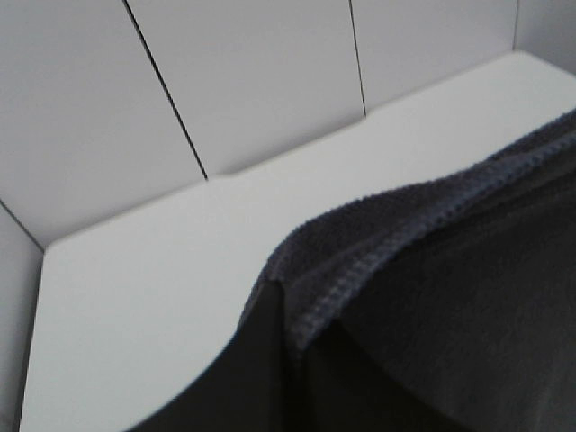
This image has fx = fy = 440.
Question: What's the z-distance of pixel (125, 90) from the camera?
A: 38 cm B: 80 cm
Answer: B

Question: Find the depth of pixel (166, 129).
A: 42 cm B: 182 cm C: 381 cm D: 87 cm
Answer: D

Question: How much distance lies between pixel (166, 129) and pixel (390, 35), point to point?
A: 50 cm B: 78 cm C: 32 cm D: 122 cm
Answer: A

